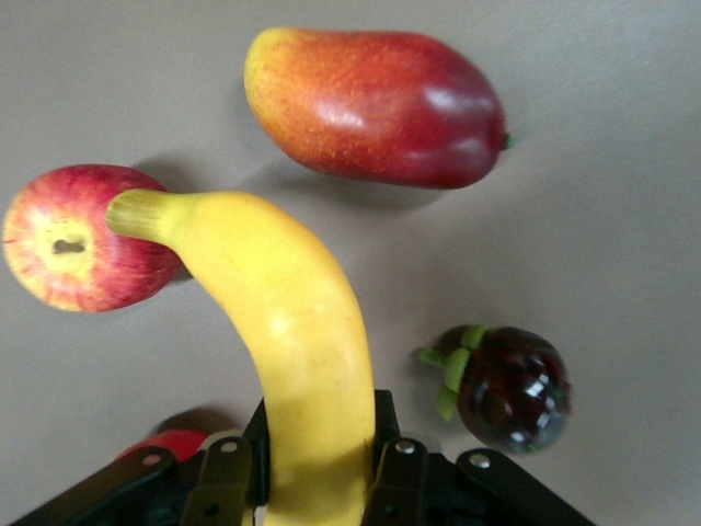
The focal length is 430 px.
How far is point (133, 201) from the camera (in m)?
0.144
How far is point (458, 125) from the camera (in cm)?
17.5
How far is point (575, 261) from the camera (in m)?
0.234
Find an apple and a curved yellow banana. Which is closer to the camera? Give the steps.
Apple: pixel (61, 251), depth ~ 18.1 cm
Curved yellow banana: pixel (280, 287), depth ~ 12.2 cm
Compare the depths: 12.2 < 18.1
Answer: curved yellow banana
